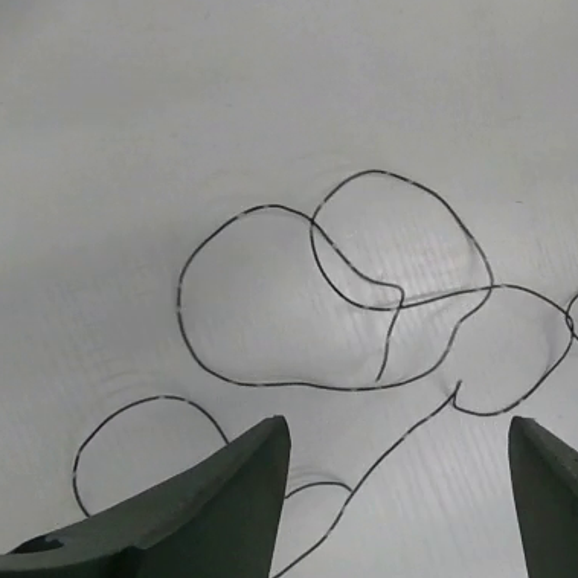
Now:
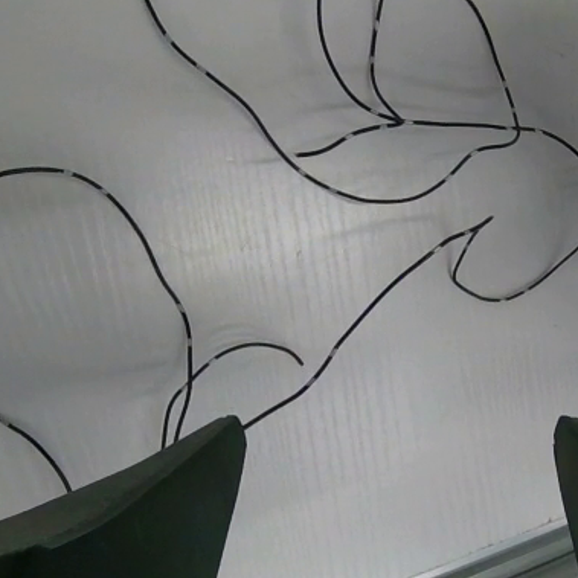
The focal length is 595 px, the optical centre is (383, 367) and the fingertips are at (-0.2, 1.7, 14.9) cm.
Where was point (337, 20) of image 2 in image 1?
[329, 251]
